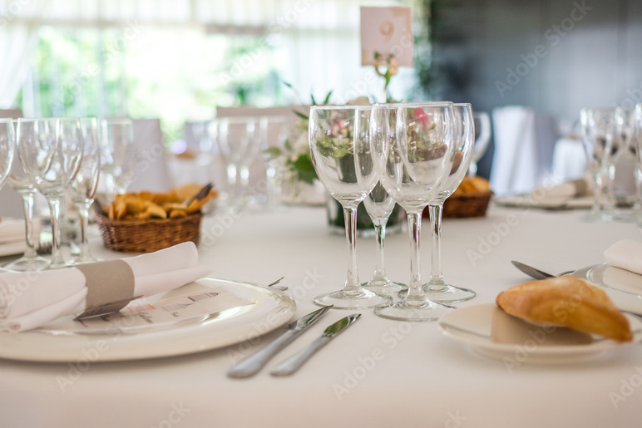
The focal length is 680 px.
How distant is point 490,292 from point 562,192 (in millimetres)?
973

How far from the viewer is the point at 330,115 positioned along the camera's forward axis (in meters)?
0.78

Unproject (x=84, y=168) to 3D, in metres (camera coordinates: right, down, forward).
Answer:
(-0.38, -0.07, 1.10)

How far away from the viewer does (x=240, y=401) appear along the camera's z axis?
54 centimetres

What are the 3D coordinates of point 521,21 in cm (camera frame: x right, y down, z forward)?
(224, -216, 766)

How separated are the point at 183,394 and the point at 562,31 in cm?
735

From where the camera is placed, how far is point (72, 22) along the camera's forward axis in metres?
7.90

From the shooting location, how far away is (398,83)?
945 cm

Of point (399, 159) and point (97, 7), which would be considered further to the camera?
point (97, 7)

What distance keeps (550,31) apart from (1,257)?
7.08m

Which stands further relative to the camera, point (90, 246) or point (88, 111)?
point (88, 111)

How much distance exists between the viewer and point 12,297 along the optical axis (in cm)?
64

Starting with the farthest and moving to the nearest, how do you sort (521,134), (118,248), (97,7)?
(97,7) > (521,134) > (118,248)

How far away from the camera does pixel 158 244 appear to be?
4.01 ft

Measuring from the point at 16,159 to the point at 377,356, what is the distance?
0.71 m

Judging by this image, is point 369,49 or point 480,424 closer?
point 480,424

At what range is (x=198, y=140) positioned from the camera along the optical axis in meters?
3.92

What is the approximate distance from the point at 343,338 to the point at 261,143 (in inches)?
48.7

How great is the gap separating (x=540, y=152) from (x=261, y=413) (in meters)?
4.32

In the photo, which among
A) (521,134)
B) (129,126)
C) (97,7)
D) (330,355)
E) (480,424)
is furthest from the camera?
(97,7)

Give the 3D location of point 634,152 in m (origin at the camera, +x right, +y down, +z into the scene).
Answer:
(0.68, -0.13, 1.48)

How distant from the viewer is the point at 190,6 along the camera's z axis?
8500 mm

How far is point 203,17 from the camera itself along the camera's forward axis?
28.2ft
